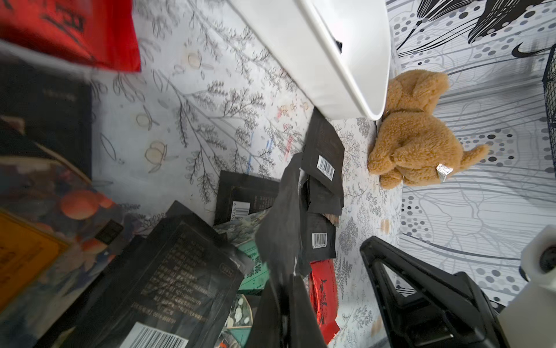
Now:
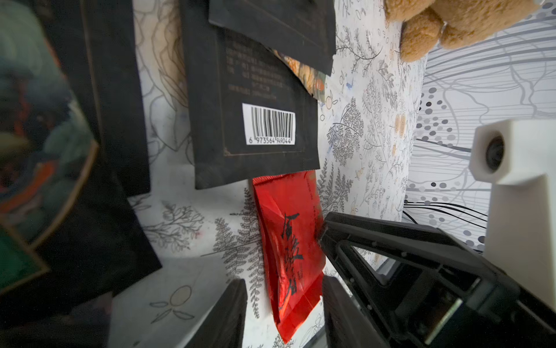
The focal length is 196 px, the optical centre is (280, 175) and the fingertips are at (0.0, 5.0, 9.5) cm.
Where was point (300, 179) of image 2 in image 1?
[326, 262]
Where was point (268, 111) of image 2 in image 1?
[318, 234]
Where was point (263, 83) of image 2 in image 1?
[317, 224]
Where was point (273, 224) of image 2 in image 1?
[316, 284]
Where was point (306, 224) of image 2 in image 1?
[329, 286]
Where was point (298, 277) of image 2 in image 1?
[324, 316]
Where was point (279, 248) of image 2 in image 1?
[318, 296]
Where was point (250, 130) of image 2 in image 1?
[313, 242]
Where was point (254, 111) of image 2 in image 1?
[314, 235]
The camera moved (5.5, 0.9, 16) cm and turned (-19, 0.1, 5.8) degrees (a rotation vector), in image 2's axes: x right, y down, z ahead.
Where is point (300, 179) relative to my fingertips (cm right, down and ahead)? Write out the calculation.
Match in image 1: (326, 262)
Lens distortion: small, but non-square pixels can throw off triangulation
Depth by eye ≈ 12.1 cm
Right of the camera = (x − centre x) × depth ÷ focal length = (300 − 280) × 12.1 ÷ 196 = 1.2 cm
Down from the camera = (y − centre y) × depth ÷ focal length = (179 − 175) × 12.1 ÷ 196 = 0.2 cm
Offset = (right, down, depth) − fingertips = (1.2, 0.2, 12.1) − (0.0, 5.0, 9.5) = (1.2, -4.8, 2.6) cm
Between the fingers? no
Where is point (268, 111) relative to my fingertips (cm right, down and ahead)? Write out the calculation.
Match in image 1: (318, 234)
Lens distortion: small, but non-square pixels can throw off triangulation
Depth by eye ≈ 9.1 cm
Right of the camera ≈ -0.6 cm
Down from the camera ≈ -2.8 cm
Offset = (right, down, depth) − fingertips = (-0.6, -2.8, 9.1) − (0.0, 5.0, 9.5) = (-0.6, -7.8, -0.4) cm
Between the fingers? no
